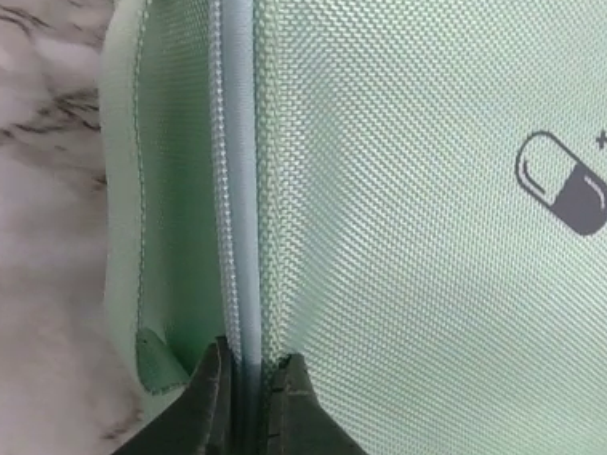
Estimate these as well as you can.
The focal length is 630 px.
1. Where along the depth axis is the surface at column 63, row 135, counting from the camera, in mm? Return JSON.
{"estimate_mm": 185}
2. How far is the surface at column 40, row 82 from the surface at column 450, row 442, in mm? Return JSON.
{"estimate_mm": 153}
3. is the surface at column 450, row 442 nearer to camera compared to the surface at column 300, row 48
Return JSON.
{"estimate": false}
4. Nearer to camera: the surface at column 463, row 255, or the surface at column 276, row 186? Return JSON.
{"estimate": "surface at column 276, row 186"}
5. How far into the scene is the surface at column 40, row 82, counting from the camera, in mm? Return JSON.
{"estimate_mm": 180}
